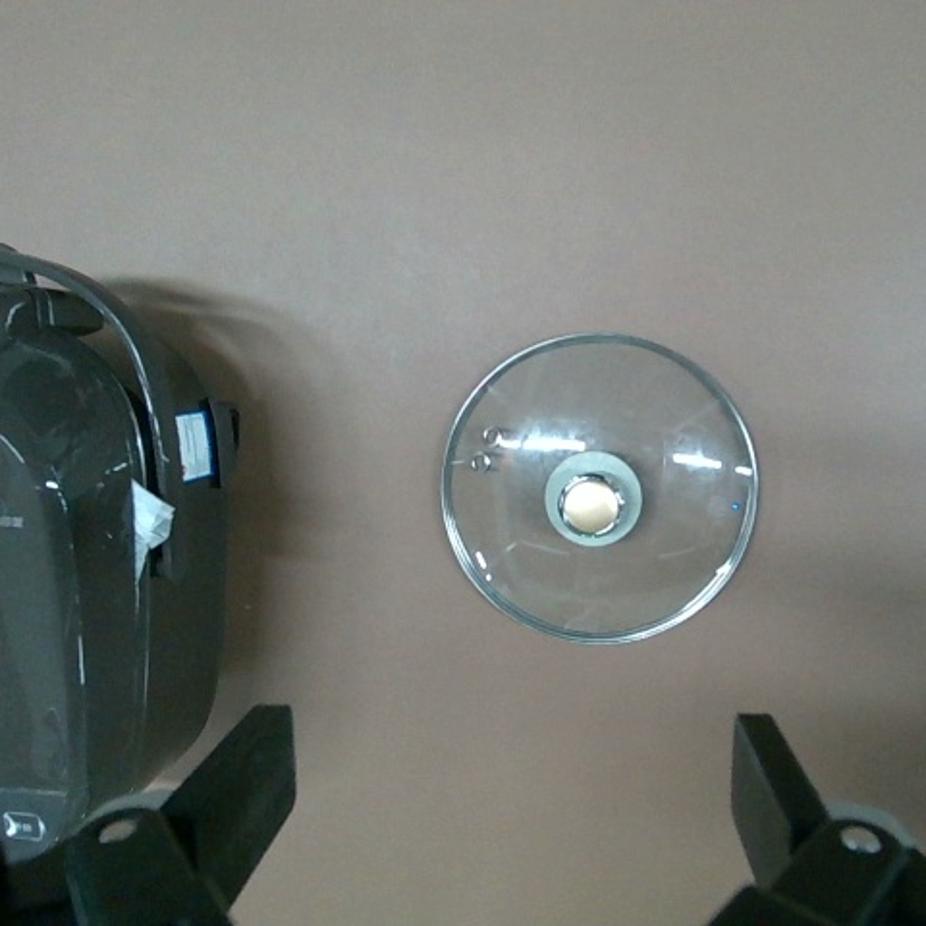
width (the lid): 243 millimetres
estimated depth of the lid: 515 millimetres
